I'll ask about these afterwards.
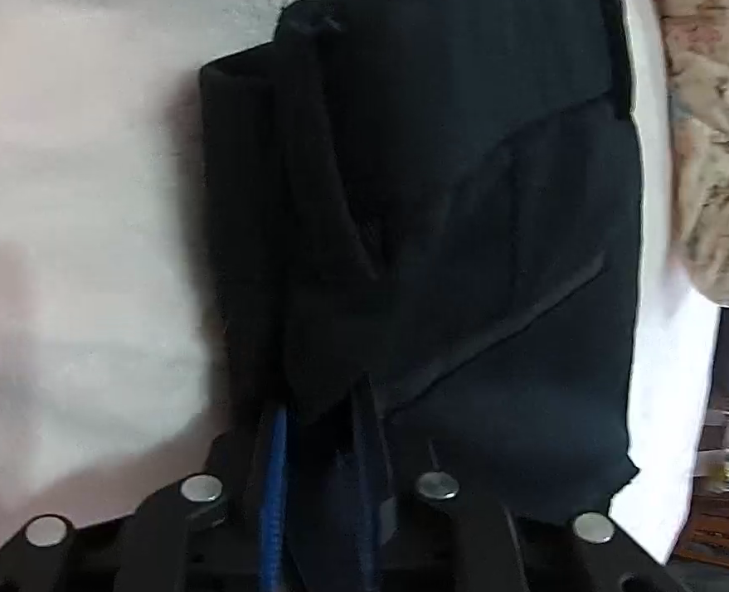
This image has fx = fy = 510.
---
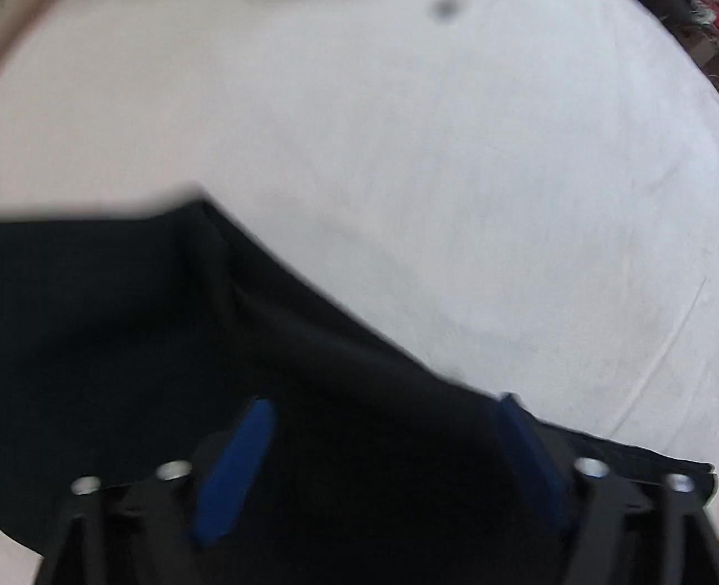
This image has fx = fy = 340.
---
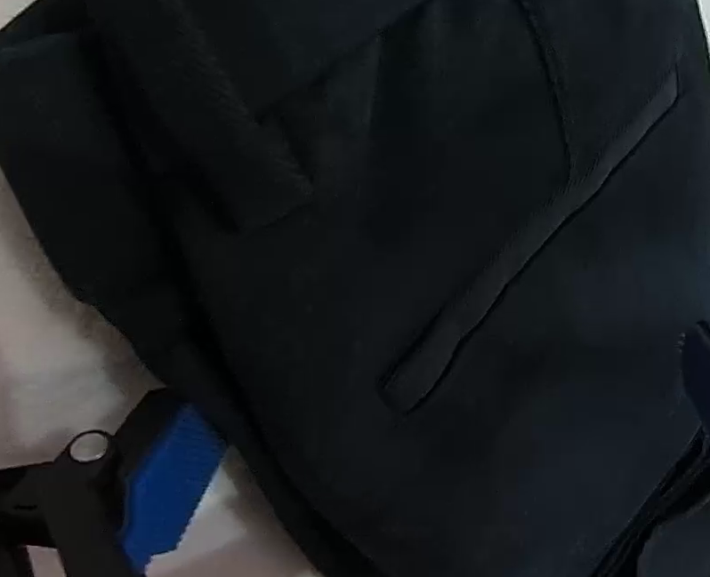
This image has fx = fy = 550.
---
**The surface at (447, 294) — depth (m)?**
0.134

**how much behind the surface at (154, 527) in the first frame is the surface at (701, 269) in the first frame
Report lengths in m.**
0.359

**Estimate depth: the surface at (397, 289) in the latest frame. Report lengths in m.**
0.127

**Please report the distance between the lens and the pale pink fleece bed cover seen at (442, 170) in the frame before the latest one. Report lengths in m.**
0.195

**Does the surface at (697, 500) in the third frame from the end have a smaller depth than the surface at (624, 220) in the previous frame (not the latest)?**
no

